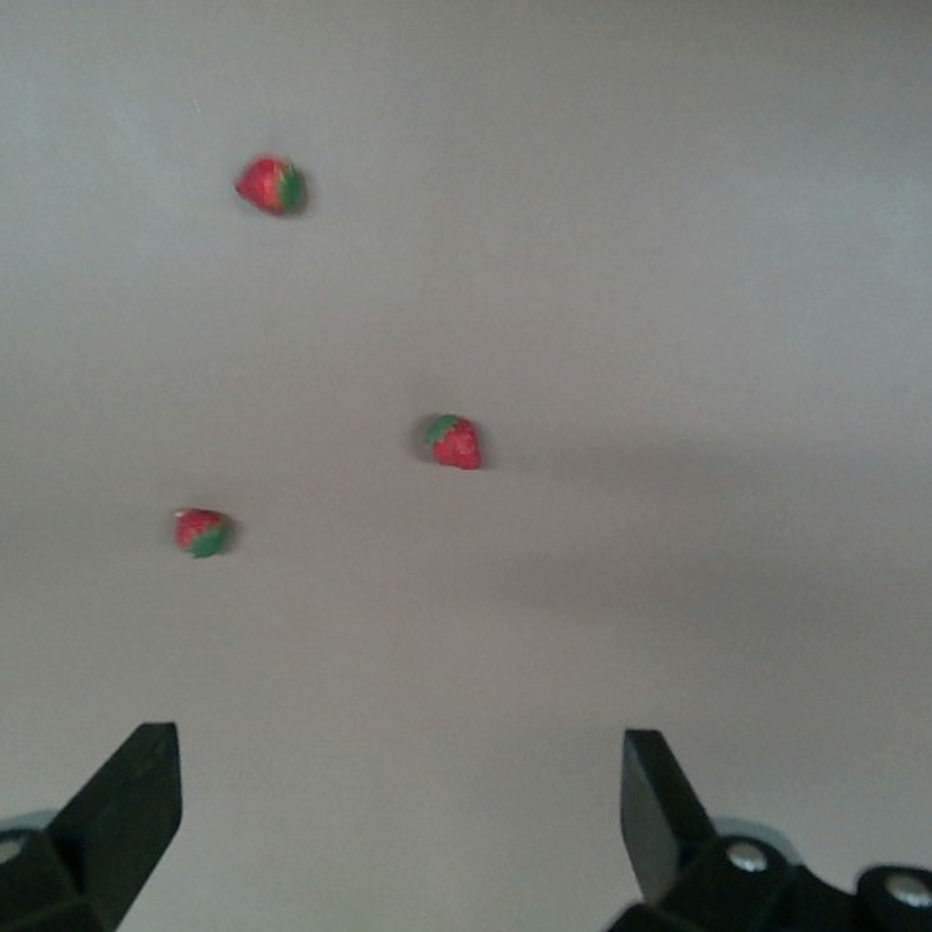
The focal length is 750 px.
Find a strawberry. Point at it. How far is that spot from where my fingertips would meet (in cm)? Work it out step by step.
Where the fingertips would meet: pixel (407, 742), depth ~ 16.4 cm
Strawberry: pixel (449, 437), depth ~ 47.7 cm
Ahead = object depth - fingertip depth = 47.7 - 16.4 = 31.3 cm
Right of the fingertips ~ 0.6 cm
Down from the fingertips ~ -7.9 cm
Straight-line distance = sqrt(ahead**2 + right**2 + down**2) = sqrt(31.3**2 + 0.6**2 + (-7.9)**2) = 32.3 cm
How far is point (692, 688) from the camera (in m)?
0.553
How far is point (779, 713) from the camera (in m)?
0.561
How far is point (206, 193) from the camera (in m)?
0.452
